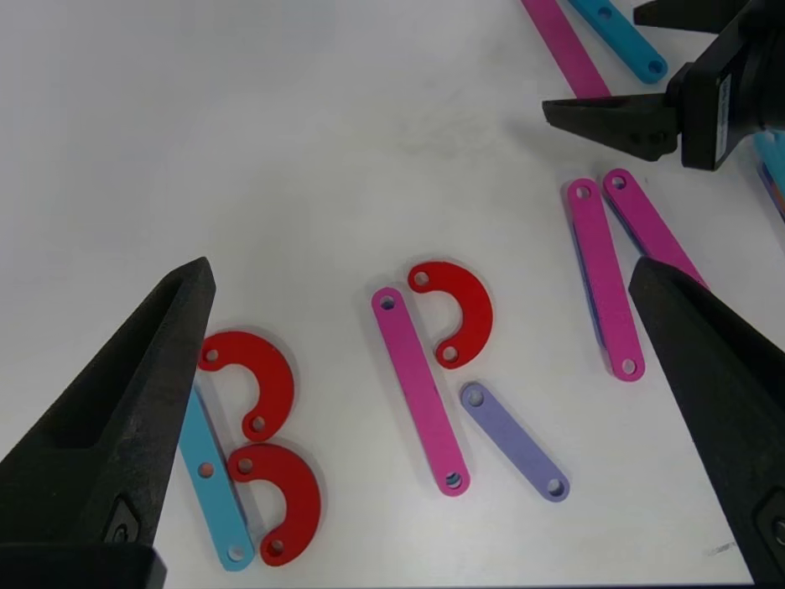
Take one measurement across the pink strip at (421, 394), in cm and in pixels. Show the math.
Physical size ≈ 13.0 cm
Endpoints: (383, 289), (458, 495)
Apparent size = √((458 - 383)² + (495 - 289)²) = 219 px
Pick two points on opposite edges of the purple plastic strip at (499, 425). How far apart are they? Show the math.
Physical size ≈ 9.0 cm
Endpoints: (464, 386), (564, 498)
Apparent size = √((564 - 464)² + (498 - 386)²) = 150 px
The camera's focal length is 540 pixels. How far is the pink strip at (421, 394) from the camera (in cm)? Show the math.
Depth = focal length × physical size / apparent size = 540 × 13.0 / 219 = 32.1 cm
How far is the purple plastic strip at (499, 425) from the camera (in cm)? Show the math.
Depth = focal length × physical size / apparent size = 540 × 9.0 / 150 = 32.4 cm
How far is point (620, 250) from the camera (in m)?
0.35
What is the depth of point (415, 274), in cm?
34.6
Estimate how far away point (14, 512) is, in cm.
6.6
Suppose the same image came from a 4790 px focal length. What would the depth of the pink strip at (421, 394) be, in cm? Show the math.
Depth = focal length × physical size / apparent size = 4790 × 13.0 / 219 = 284.3 cm
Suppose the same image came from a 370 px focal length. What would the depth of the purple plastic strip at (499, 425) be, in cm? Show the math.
Depth = focal length × physical size / apparent size = 370 × 9.0 / 150 = 22.2 cm
